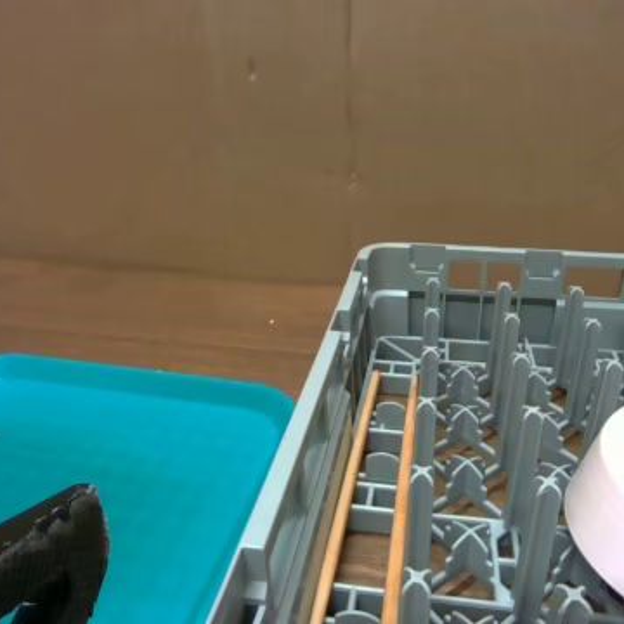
the grey dish rack at x=543, y=337 along-axis offset from fingertips:
360 mm
the grey dish rack at x=543, y=337 L-R distance from jaws:
right: 146 mm
